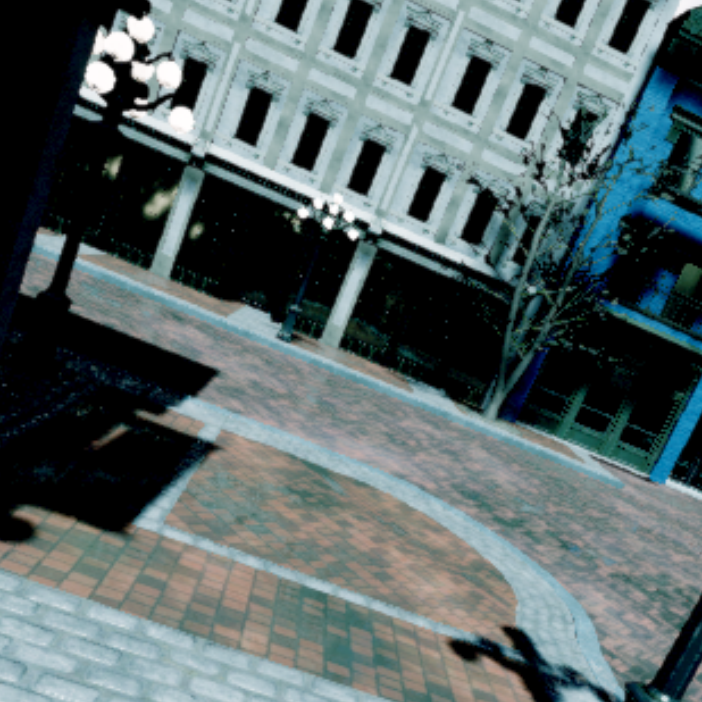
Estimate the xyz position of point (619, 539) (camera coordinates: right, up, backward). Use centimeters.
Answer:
(460, -327, -1196)

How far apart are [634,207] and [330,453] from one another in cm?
1434

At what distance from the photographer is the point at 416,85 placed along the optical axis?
20233 mm

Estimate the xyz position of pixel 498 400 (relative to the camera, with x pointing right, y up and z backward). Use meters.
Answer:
(3.92, -1.42, -19.01)

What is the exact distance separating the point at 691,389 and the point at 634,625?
14.7 metres

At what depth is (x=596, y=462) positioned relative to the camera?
19.7 metres

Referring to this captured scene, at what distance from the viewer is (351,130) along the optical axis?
20176 mm

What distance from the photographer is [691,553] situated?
1335cm

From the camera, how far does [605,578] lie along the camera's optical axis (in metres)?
9.32

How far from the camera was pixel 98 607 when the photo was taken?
4074 millimetres

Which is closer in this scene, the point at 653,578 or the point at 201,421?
the point at 201,421

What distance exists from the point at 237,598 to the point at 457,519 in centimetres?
486

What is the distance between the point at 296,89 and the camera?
20.0 metres

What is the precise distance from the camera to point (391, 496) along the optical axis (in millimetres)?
9045

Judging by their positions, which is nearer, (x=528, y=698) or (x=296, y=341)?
(x=528, y=698)

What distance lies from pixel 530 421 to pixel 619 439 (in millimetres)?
2815

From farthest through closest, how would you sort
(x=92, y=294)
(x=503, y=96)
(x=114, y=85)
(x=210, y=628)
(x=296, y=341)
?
(x=503, y=96)
(x=296, y=341)
(x=92, y=294)
(x=114, y=85)
(x=210, y=628)

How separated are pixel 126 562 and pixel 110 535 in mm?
368

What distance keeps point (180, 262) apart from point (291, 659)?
17.3 m

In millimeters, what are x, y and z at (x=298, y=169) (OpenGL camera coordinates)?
(-1355, 4713, -20373)

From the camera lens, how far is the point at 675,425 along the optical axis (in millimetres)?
20832

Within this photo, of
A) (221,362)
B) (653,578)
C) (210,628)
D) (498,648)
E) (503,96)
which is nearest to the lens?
(210,628)

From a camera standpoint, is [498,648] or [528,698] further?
[498,648]
